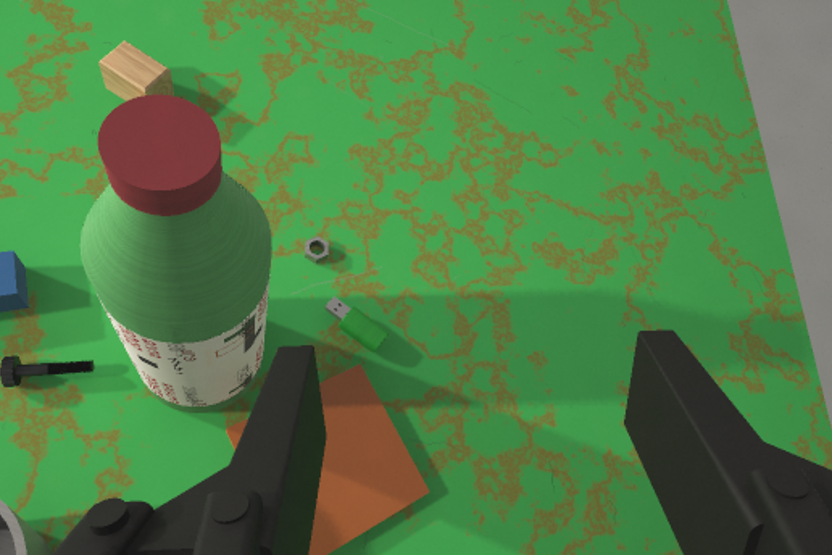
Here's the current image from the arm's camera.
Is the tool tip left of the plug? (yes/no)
No

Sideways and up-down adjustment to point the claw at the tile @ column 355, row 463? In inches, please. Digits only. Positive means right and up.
-1.6, -6.3

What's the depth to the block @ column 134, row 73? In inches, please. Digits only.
14.2

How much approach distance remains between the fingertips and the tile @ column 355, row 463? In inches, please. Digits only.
5.7

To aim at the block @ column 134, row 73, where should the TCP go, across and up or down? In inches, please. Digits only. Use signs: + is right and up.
-6.5, +0.2

